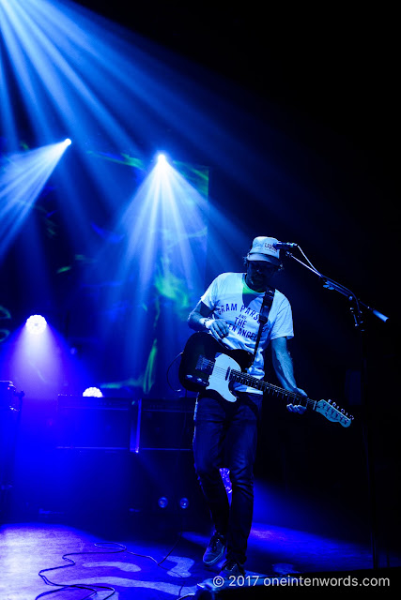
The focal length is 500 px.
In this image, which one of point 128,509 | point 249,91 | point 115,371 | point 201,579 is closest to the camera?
point 201,579

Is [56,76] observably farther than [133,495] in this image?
Yes

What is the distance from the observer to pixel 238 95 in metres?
6.34

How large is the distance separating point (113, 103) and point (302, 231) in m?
3.23

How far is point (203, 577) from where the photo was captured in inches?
128

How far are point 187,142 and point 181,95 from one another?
95 cm

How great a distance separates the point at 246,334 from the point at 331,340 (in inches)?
133

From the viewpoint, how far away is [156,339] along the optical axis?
24.5ft

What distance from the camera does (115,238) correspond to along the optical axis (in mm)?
7605

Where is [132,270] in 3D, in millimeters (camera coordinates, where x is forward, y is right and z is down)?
(7605, -1025, -448)

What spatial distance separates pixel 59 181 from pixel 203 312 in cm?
455

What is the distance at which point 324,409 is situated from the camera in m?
3.64

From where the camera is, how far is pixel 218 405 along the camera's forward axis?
3.50 meters

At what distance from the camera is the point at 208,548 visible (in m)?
3.51

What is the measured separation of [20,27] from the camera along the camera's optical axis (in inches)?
245

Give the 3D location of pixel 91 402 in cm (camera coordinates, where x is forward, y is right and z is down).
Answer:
(535, -116, 110)

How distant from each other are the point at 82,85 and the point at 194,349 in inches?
190

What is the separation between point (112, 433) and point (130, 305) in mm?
2612

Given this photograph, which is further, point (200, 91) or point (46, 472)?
point (200, 91)

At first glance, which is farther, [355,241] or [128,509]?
[355,241]

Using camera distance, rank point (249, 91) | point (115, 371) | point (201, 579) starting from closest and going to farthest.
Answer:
point (201, 579), point (249, 91), point (115, 371)

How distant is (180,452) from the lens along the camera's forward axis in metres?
5.11

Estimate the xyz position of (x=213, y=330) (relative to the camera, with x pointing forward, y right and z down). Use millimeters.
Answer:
(3520, 92, 214)
